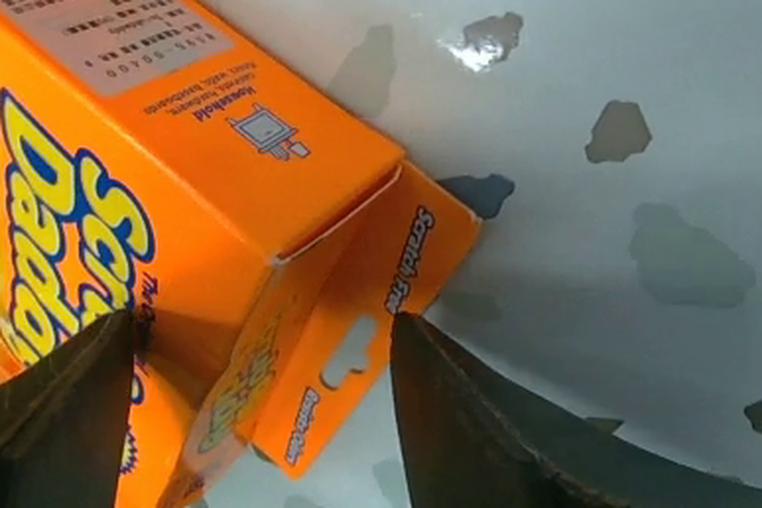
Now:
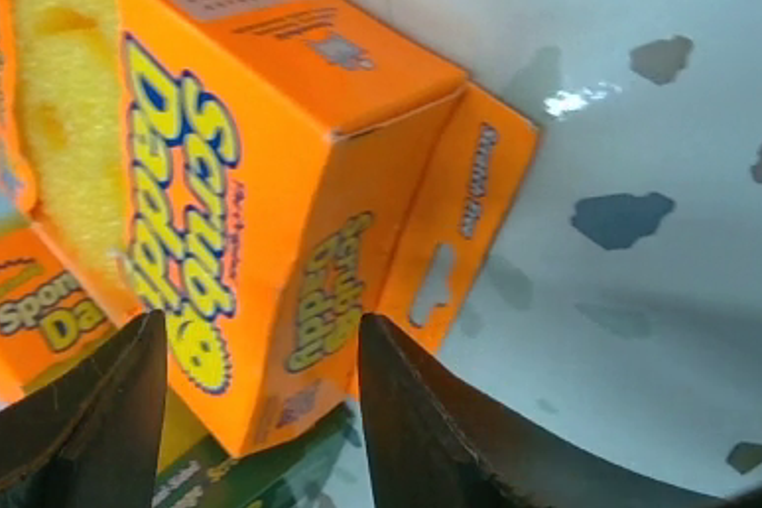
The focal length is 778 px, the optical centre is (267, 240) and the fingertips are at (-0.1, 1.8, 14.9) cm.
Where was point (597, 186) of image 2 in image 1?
[438, 168]
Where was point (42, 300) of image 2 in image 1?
out of view
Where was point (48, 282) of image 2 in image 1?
out of view
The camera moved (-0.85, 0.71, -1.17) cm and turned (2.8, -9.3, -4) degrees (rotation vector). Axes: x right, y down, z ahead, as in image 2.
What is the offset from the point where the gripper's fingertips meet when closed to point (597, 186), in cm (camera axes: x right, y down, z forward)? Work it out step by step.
In image 1: (438, 168)
Lens distortion: small
With the camera's turn undone = (438, 168) rotated by (-2.8, 9.3, 4) degrees = (579, 221)
Shift in y = 221 - 186 = 35 px
Pixels from centre = 221 - 240 = -19 px
Depth = (focal length × move down - pixels from centre × move ahead) / shift = (778 × 0.71 - (-19) × (-1.17)) / 35 = (552.38 - 22.23) / 35 = 530.15 / 35 = 15.1 cm
Right of the camera = (x - centre x) × depth / focal length = (597 - 267) × 15.1 / 778 = 6.4 cm
Down from the camera = (y - centre y) × depth / focal length = (186 - 240) × 15.1 / 778 = -1.0 cm
Offset = (right, down, depth) - fingertips = (6.4, -1.0, 15.1) - (-0.1, 1.8, 14.9) = (6.5, -2.8, 0.2) cm
Is that point where the fingertips would close? no
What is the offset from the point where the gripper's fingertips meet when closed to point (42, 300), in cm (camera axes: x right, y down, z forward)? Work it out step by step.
In image 1: out of view, so can't triangulate
Depth by eye ≈ 22.7 cm
Right of the camera = (x - centre x) × depth / focal length = (42 - 267) × 22.7 / 778 = -6.6 cm
Down from the camera = (y - centre y) × depth / focal length = (300 - 240) × 22.7 / 778 = 1.8 cm
Offset = (right, down, depth) - fingertips = (-6.6, 1.8, 22.7) - (-0.1, 1.8, 14.9) = (-6.5, 0.0, 7.8) cm
Is that point where the fingertips would close? no
